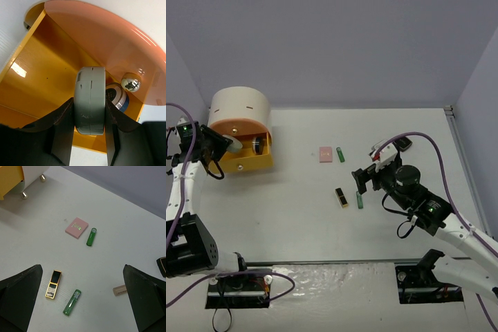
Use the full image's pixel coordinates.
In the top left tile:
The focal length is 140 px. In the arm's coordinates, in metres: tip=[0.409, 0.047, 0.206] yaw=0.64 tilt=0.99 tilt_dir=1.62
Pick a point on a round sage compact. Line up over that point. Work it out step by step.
Round sage compact: pixel (89, 90)
Going straight down, the gripper lands at: (56, 90)
Error right in the image ≈ -0.015 m (as if seen from straight overhead; perspective puts the point's pixel right of the landing spot)
Error up in the image ≈ 0.015 m
Image right, in the arm's axes = (cos(yaw), sin(yaw)) = (cos(0.64), sin(0.64)) = (0.802, 0.597)
Image up, in the arm's axes = (-sin(yaw), cos(yaw)) = (-0.597, 0.802)
Move = error right · image right + error up · image up = -0.015 · (0.802, 0.597) + 0.015 · (-0.597, 0.802) = (-0.021, 0.003) m
New position = tip + move = (0.409, 0.047) + (-0.021, 0.003) = (0.388, 0.050) m
Length of the move = √((-0.021)² + 0.003²) = 0.021 m
Lined up to begin with (within 0.02 m)? 0.021 ≥ 0.02, so no
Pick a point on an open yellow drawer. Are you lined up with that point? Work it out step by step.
Open yellow drawer: pixel (37, 69)
Going straight down, the gripper lands at: (56, 90)
Error right in the image ≈ -0.027 m
Error up in the image ≈ 0.034 m
Image right, in the arm's axes = (cos(yaw), sin(yaw)) = (cos(0.64), sin(0.64)) = (0.802, 0.597)
Image up, in the arm's axes = (-sin(yaw), cos(yaw)) = (-0.597, 0.802)
Move = error right · image right + error up · image up = -0.027 · (0.802, 0.597) + 0.034 · (-0.597, 0.802) = (-0.042, 0.011) m
New position = tip + move = (0.409, 0.047) + (-0.042, 0.011) = (0.367, 0.058) m
Length of the move = √((-0.042)² + 0.011²) = 0.043 m
Lined up (within 0.02 m)? 0.043 ≥ 0.02, so no
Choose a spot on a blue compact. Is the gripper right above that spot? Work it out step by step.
Blue compact: pixel (119, 98)
Going straight down, the gripper lands at: (56, 90)
Error right in the image ≈ 0.083 m
Error up in the image ≈ -0.013 m
Image right, in the arm's axes = (cos(yaw), sin(yaw)) = (cos(0.64), sin(0.64)) = (0.802, 0.597)
Image up, in the arm's axes = (-sin(yaw), cos(yaw)) = (-0.597, 0.802)
Move = error right · image right + error up · image up = 0.083 · (0.802, 0.597) + (-0.013) · (-0.597, 0.802) = (0.074, 0.039) m
New position = tip + move = (0.409, 0.047) + (0.074, 0.039) = (0.483, 0.086) m
Length of the move = √(0.074² + 0.039²) = 0.084 m
Lined up (within 0.02 m)? 0.084 ≥ 0.02, so no
